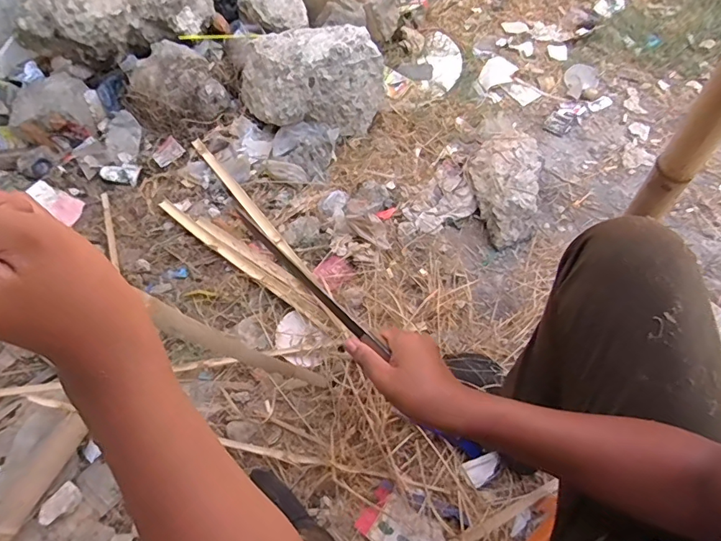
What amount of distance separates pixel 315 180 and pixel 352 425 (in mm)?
604

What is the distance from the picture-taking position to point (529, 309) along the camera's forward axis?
92.1 cm

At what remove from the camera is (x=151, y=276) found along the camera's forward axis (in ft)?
3.32

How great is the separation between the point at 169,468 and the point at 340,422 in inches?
23.70

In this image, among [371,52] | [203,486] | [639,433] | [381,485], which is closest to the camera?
[203,486]

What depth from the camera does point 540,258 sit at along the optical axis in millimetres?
1003

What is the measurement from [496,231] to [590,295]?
22.57 inches

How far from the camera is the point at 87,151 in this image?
1.22 m

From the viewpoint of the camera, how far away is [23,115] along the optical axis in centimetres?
120.0

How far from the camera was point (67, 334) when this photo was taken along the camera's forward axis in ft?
0.79

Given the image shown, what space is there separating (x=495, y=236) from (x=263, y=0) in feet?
2.98

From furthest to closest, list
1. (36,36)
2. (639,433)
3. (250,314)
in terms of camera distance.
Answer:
(36,36) > (250,314) > (639,433)

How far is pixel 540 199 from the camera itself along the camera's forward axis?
1096 mm

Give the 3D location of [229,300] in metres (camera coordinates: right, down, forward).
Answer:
(-0.271, 0.063, 0.979)

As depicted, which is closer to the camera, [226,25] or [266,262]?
[266,262]

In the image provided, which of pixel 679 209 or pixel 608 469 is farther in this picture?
pixel 679 209

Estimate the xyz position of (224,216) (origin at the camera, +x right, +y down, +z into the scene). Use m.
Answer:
(-0.318, -0.127, 1.111)

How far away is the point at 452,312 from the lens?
0.92 m

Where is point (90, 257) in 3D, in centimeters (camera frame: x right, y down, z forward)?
(-13.6, -0.7, 24.0)

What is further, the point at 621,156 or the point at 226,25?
the point at 226,25

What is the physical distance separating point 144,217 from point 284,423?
0.60 metres

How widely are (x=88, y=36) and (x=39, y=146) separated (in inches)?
12.33

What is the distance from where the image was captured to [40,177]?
3.827 ft
